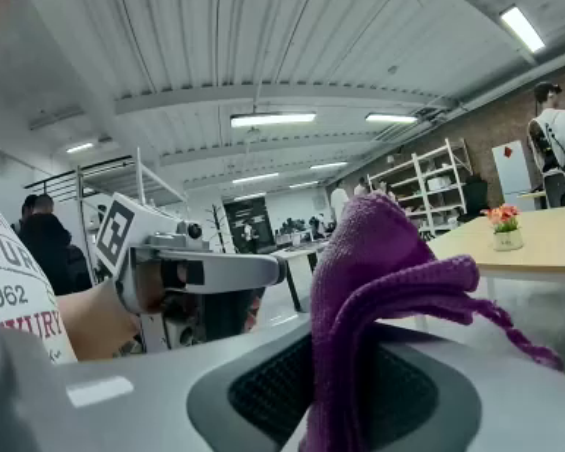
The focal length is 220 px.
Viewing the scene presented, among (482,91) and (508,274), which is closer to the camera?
(508,274)

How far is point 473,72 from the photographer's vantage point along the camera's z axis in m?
2.500

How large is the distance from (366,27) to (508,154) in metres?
3.226

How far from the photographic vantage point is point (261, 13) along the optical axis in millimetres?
1604

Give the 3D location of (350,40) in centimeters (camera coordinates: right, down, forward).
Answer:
(68.3, -220.6, 203.2)

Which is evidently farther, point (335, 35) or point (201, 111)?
point (201, 111)

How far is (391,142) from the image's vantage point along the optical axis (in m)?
5.299

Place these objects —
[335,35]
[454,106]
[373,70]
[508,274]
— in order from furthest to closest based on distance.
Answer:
[454,106]
[373,70]
[335,35]
[508,274]

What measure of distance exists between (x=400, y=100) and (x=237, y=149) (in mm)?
3557

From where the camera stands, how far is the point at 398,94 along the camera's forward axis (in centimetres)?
330.3

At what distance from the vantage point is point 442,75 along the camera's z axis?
8.914 feet

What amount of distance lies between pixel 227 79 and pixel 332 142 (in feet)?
10.879

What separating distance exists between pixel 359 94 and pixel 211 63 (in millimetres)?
2291

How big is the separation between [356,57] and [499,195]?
4023 mm

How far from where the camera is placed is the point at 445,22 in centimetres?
154.6

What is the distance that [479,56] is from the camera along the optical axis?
2040 mm

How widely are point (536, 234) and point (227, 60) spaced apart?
3.150 metres

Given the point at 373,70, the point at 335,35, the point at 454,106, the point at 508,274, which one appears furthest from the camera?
the point at 454,106

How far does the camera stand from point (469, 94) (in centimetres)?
331.9

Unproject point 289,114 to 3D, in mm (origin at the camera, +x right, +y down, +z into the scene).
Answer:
(45, -1649, 3100)

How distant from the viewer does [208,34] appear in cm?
177.2

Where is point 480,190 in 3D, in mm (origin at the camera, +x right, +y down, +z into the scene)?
(3686, -648, 3055)

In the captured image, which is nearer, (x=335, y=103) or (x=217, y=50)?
(x=217, y=50)
